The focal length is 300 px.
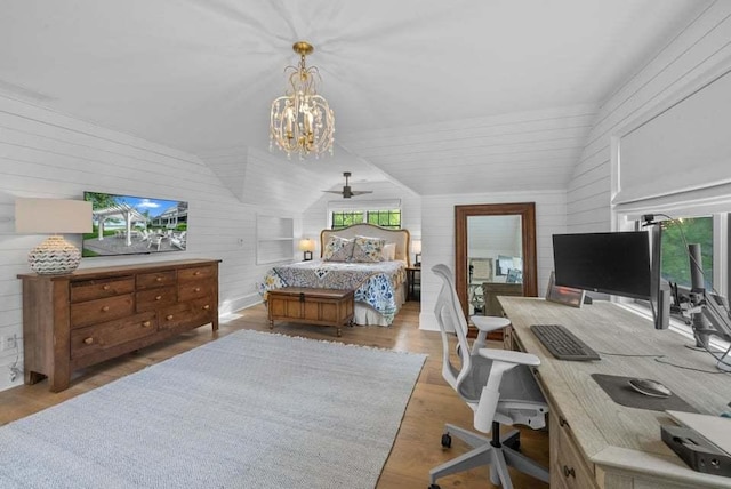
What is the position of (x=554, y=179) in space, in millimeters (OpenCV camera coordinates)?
(2002, -683, 3201)

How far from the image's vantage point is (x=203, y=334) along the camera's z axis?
12.1ft

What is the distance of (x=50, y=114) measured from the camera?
2.58 meters

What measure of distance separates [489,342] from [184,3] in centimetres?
388

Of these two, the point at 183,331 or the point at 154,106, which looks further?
the point at 183,331

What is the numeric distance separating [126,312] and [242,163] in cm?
213

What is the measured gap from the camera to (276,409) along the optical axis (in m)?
2.10

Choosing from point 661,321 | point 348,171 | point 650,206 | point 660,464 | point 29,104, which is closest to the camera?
point 660,464

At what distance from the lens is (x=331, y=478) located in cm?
152

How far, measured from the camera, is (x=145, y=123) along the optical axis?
9.80 ft

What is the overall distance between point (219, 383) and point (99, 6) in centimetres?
251

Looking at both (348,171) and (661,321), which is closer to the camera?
(661,321)

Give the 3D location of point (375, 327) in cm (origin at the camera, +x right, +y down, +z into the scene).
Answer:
(13, 108, 396)

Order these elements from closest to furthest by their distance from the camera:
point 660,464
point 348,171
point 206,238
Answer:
point 660,464 < point 206,238 < point 348,171

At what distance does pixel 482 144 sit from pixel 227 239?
3.71 metres

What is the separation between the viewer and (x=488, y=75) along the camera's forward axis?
2.06 metres

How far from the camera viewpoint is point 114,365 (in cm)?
281

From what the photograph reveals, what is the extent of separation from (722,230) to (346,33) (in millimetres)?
2133

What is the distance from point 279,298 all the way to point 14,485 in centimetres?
255

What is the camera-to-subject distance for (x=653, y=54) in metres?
1.70

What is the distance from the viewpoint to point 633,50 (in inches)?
67.9

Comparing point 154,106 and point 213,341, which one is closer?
point 154,106

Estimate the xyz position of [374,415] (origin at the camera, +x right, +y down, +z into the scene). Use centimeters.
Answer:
(6, 115, 204)
